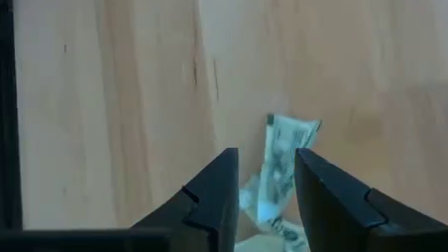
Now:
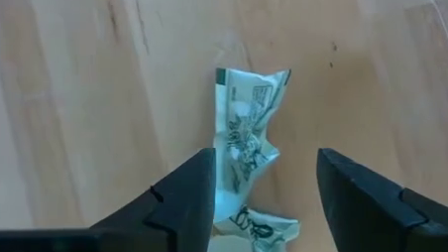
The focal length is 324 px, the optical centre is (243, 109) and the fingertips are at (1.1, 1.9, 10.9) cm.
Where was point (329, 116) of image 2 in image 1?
[347, 158]
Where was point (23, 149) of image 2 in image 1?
[115, 161]
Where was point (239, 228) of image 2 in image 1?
[275, 230]
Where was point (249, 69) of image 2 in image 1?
[291, 117]
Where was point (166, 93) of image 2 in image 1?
[228, 129]
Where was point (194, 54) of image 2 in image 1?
[252, 103]
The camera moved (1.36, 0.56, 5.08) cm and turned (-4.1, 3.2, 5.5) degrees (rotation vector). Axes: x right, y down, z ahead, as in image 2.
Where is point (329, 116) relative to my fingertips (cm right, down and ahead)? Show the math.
Same point in image 1: (347, 158)
Lens distortion: small
Without the rotation = (347, 158) rotated by (4.1, -3.2, -5.5) degrees = (330, 125)
Parallax in y = 125 - 116 = 9 px, too small to triangulate
Depth: about 12.1 cm
Right of the camera = (x - centre x) * depth / focal length = (329 - 243) * 12.1 / 324 = 3.2 cm
Down from the camera = (y - centre y) * depth / focal length = (116 - 109) * 12.1 / 324 = 0.3 cm
Offset = (right, down, depth) - fingertips = (3.2, 0.3, 12.1) - (1.1, 1.9, 10.9) = (2.1, -1.6, 1.2) cm
Between the fingers? no
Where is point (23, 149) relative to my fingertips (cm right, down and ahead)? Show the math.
Same point in image 1: (115, 161)
Lens distortion: small
Without the rotation = (115, 161) rotated by (4.1, -3.2, -5.5) degrees = (100, 151)
Parallax in x = 100 - 23 = 77 px
Pixels from centre = 100 - 243 = -143 px
Depth = (focal length * move right - pixels from centre * move ahead) / parallax = (324 * 1.36 - (-143) * 5.08) / 77 = (440.64 - (-726.44)) / 77 = 1167.08 / 77 = 15.2 cm
Right of the camera: about -10.5 cm
Down from the camera: about 1.9 cm
Offset = (right, down, depth) - fingertips = (-10.5, 1.9, 15.2) - (1.1, 1.9, 10.9) = (-11.6, 0.0, 4.3) cm
Between the fingers? no
